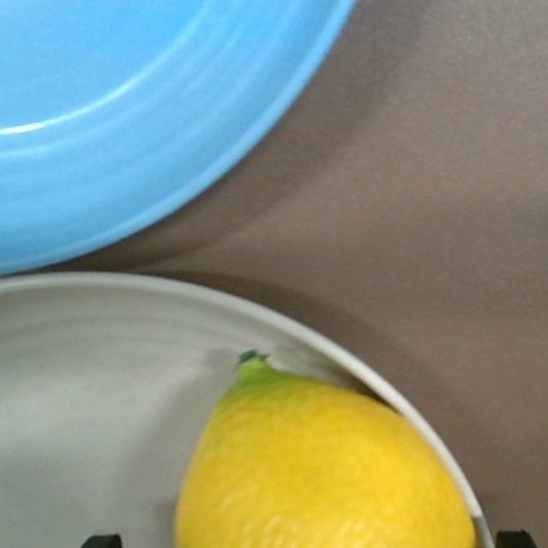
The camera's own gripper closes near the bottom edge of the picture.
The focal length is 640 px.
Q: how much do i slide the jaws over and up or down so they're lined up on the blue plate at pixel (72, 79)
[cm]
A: left by 5.7 cm / up by 11.6 cm
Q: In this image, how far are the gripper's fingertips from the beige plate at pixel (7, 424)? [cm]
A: 8.9 cm
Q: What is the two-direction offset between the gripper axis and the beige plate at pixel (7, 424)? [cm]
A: left by 8.4 cm / up by 2.8 cm
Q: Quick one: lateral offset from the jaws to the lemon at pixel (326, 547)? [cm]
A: right by 0.5 cm
